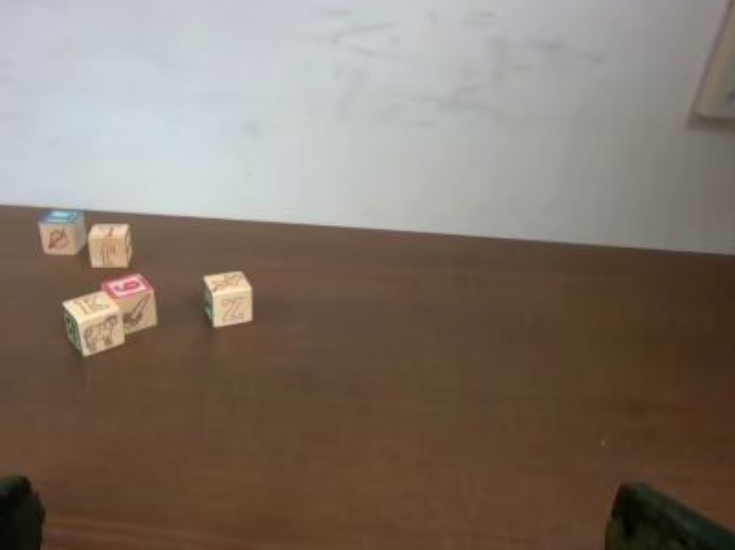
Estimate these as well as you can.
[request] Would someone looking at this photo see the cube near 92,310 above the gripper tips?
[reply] Yes.
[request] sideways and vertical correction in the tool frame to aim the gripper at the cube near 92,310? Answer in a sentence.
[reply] To line the gripper up with the cube near 92,310 in its own frame, it should move 16.0 centimeters left and 11.1 centimeters down.
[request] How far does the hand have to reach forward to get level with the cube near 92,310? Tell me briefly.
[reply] Close to 29.4 centimeters.
